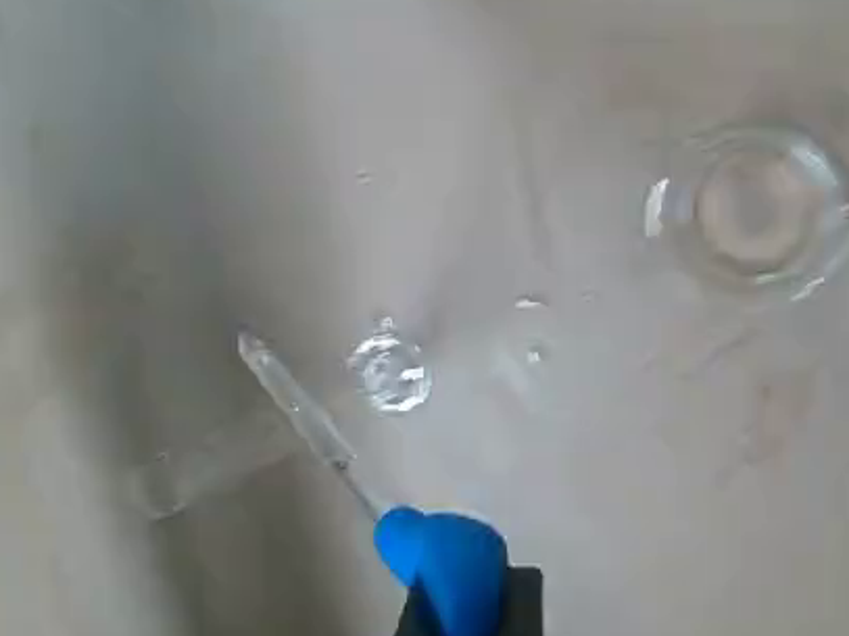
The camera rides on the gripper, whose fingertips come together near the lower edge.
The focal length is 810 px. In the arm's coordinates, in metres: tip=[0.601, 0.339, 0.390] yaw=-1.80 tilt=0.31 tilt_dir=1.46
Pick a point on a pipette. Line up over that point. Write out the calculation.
Pipette: pixel (403, 518)
Where the gripper would land: (698, 319)
Offset right in the image ≈ -0.013 m
Offset up in the image ≈ 0.020 m (measured parallel to the ground, though from here the point appears below the landing spot)
Image right, in the arm's axes = (cos(yaw), sin(yaw)) = (cos(-1.80), sin(-1.80)) = (-0.227, -0.974)
Image up, in the arm's axes = (-sin(yaw), cos(yaw)) = (0.974, -0.227)
Move = offset right * image right + offset up * image up = -0.013 * (-0.227, -0.974) + 0.020 * (0.974, -0.227) = (0.022, 0.008) m
Goal = tip + move = (0.601, 0.339) + (0.022, 0.008) = (0.623, 0.347) m
Distance to move = sqrt(0.022^2 + 0.008^2) = 0.023 m
Lined up already (within 0.02 m)? 0.023 >= 0.02, so no
